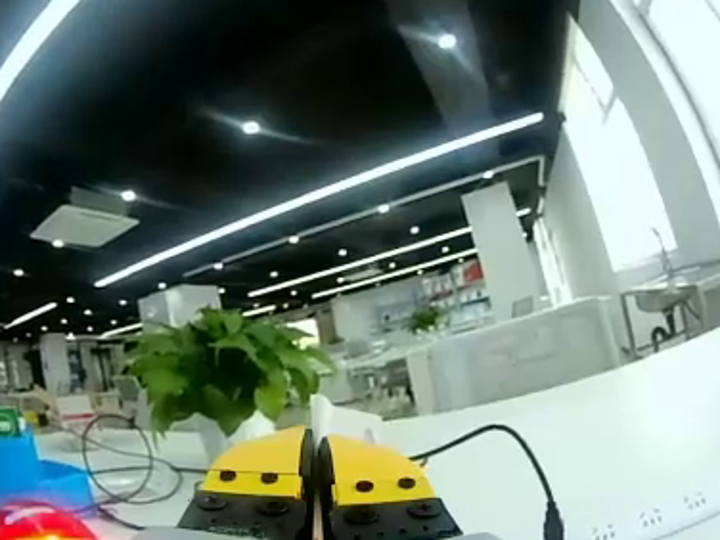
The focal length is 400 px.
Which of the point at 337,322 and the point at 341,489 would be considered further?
the point at 337,322

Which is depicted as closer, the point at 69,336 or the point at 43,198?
the point at 43,198

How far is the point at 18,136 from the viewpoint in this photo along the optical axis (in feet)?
7.332

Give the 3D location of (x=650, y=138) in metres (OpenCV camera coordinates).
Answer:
(1.782, -0.747, 1.911)

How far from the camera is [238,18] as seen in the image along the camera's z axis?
6.840 ft

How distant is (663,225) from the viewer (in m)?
2.132

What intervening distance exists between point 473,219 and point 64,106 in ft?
15.248

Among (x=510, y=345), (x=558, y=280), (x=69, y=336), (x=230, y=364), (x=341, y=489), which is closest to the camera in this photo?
(x=341, y=489)

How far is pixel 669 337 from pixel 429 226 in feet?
11.886

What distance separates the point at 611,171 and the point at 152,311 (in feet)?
17.329

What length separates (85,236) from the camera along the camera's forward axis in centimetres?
357.9

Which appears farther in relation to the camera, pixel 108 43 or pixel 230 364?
pixel 108 43

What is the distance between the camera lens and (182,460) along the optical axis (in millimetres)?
769

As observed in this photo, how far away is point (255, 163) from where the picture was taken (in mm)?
3648

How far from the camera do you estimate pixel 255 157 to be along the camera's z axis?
139.92 inches

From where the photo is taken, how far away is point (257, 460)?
0.088 m

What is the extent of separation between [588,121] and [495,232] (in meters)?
2.148

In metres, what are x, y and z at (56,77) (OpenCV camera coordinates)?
(-2.044, -1.268, 1.938)

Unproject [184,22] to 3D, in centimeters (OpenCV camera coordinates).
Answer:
(-106.1, -150.8, 197.4)

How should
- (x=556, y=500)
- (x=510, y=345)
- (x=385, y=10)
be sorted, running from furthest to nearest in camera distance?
1. (x=385, y=10)
2. (x=510, y=345)
3. (x=556, y=500)

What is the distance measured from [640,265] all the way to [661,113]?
142.1 centimetres

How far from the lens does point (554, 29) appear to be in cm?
267.7

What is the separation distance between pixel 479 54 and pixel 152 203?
11.151 feet
